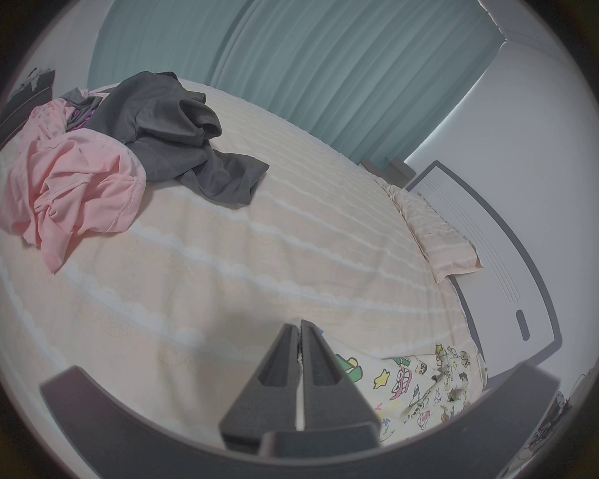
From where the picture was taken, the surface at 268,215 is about 24.2cm away.
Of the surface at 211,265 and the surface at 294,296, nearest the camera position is the surface at 211,265.
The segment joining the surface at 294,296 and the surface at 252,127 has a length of 56.0cm.
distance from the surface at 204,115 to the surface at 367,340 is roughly 40.4cm
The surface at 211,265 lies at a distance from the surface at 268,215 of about 11.9cm.
